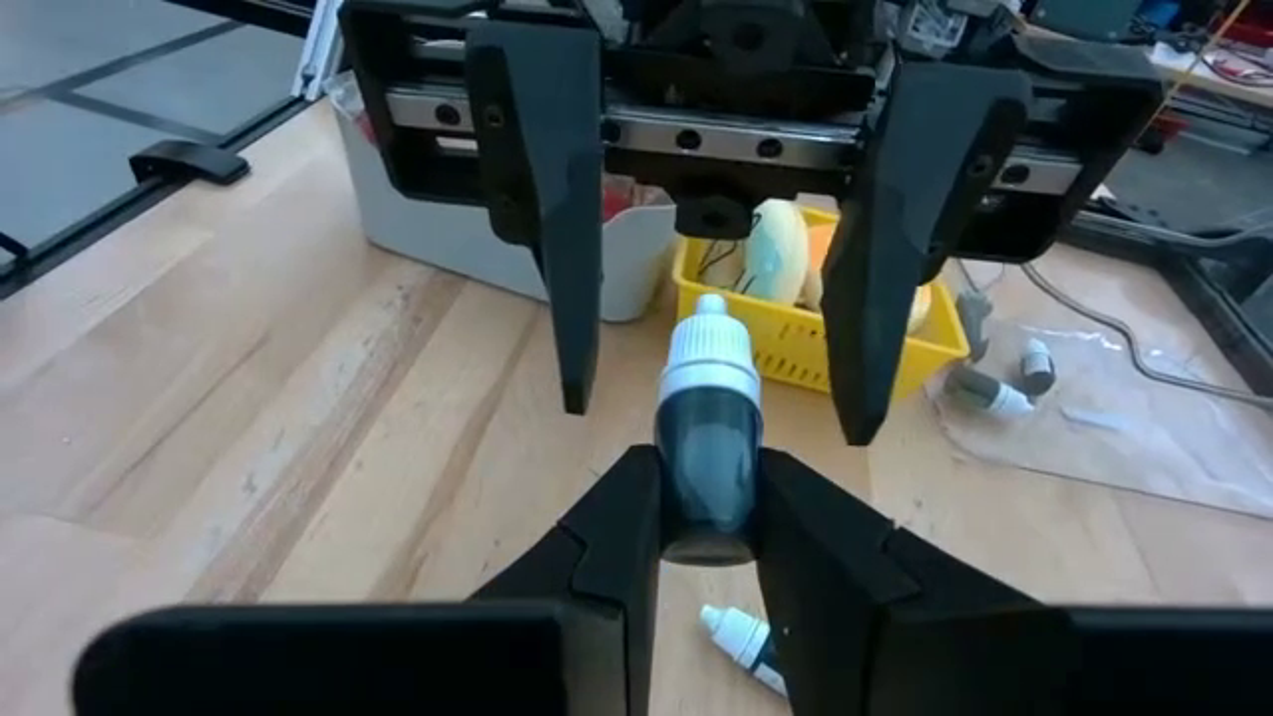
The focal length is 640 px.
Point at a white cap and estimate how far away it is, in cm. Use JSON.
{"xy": [711, 355], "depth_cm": 10.9}
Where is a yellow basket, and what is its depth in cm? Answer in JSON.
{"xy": [796, 339], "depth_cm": 32.9}
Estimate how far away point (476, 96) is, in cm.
13.7
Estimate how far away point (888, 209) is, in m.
0.127
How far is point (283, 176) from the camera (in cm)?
41.2
